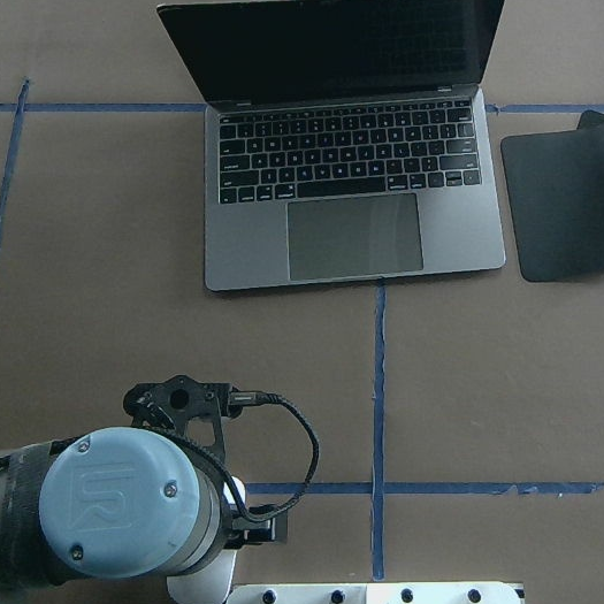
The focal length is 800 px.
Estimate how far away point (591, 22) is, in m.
0.939
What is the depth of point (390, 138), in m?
0.872
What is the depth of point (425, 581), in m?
0.716
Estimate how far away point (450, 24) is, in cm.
91.1
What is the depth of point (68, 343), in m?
0.800
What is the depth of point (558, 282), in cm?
82.7
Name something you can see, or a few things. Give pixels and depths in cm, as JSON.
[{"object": "grey laptop", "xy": [376, 111], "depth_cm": 88.8}]
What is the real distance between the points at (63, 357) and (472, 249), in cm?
42.1
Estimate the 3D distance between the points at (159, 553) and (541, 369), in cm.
44.9
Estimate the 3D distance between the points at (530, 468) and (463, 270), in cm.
20.2
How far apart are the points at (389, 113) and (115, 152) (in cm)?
30.1
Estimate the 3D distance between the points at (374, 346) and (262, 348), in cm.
11.1
